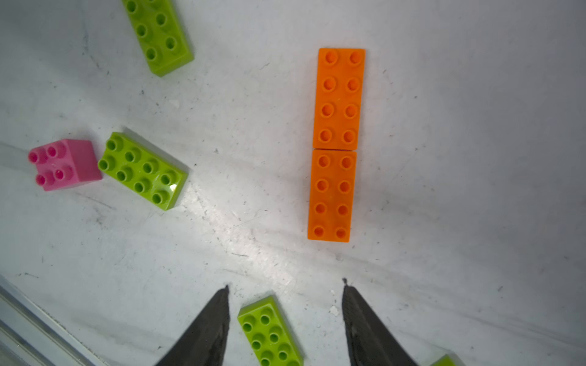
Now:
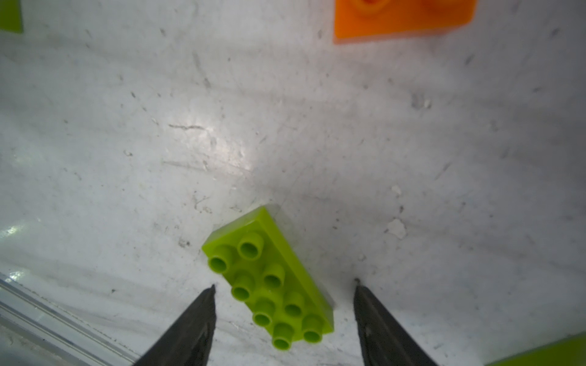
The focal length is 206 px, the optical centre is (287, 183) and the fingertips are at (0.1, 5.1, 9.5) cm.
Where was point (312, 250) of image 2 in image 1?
[294, 321]
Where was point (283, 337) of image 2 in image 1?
out of view
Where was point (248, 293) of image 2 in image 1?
[260, 344]
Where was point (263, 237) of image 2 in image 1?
[271, 312]
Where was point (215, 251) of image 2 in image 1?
[245, 319]
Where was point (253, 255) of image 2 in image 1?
[266, 323]
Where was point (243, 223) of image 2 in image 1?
[260, 305]
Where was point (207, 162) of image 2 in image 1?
[246, 271]
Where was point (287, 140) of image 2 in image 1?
[286, 266]
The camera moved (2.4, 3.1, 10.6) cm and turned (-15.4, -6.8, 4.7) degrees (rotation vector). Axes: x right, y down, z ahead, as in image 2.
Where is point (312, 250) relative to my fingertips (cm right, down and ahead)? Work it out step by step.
Same point in image 1: (294, 321)
Lens distortion: small, but non-square pixels can throw off triangulation
Depth ≈ 9.1 cm
Right of the camera ≈ 1.1 cm
Down from the camera ≈ 2.8 cm
From the fingertips = (right, down, depth) − fingertips = (1.1, 2.8, 9.1) − (0.1, 5.1, 9.5) = (1.0, -2.3, -0.4) cm
Would closing now pinch that exact spot? no
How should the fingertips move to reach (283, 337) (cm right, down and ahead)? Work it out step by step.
Same point in image 1: out of view, so can't triangulate
Depth ≈ 9.0 cm
Right of the camera ≈ -0.2 cm
Down from the camera ≈ 6.3 cm
From the fingertips = (right, down, depth) − fingertips = (-0.2, 6.3, 9.0) − (0.1, 5.1, 9.5) = (-0.3, 1.2, -0.5) cm
Would closing now pinch that exact spot? yes
